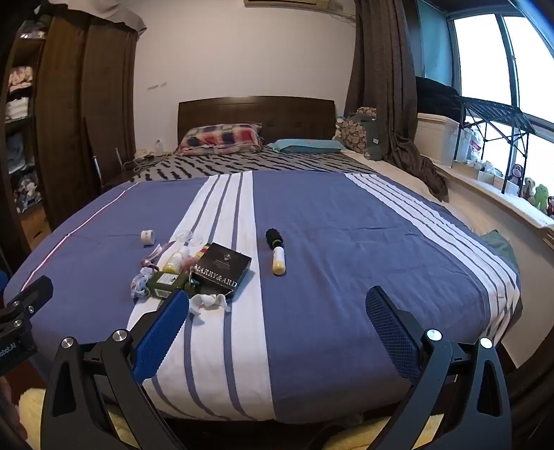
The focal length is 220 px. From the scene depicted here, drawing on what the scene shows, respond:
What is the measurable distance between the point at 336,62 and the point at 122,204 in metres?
2.136

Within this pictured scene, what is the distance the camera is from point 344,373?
0.701 ft

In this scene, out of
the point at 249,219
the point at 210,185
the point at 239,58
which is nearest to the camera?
the point at 249,219

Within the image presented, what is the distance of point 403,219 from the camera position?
570mm

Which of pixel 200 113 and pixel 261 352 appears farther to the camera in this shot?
pixel 200 113

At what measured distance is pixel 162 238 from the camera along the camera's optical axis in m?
0.458

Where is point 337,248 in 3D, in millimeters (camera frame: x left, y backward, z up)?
(-119, -416, -46)

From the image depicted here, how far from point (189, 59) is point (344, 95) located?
61.16 inches

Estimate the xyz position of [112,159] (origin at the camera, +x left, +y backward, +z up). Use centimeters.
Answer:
(139.6, -140.5, 56.7)

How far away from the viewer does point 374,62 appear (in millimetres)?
1250

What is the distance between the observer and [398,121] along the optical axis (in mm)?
1211

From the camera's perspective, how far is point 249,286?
317mm

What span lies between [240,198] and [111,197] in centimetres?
58.4

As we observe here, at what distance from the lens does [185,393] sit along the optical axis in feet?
0.642

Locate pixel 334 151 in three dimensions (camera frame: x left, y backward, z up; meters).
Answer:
(-0.453, -1.620, 0.581)

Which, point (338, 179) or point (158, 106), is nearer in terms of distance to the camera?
point (338, 179)

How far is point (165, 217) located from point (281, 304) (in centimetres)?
44.1

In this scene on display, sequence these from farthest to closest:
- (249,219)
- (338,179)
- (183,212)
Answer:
(338,179), (183,212), (249,219)

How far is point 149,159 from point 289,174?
1481mm

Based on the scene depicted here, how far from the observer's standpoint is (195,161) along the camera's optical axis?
1344mm

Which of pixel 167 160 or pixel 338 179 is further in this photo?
pixel 167 160

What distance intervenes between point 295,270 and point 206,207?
0.378m

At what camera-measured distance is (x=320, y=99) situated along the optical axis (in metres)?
1.780
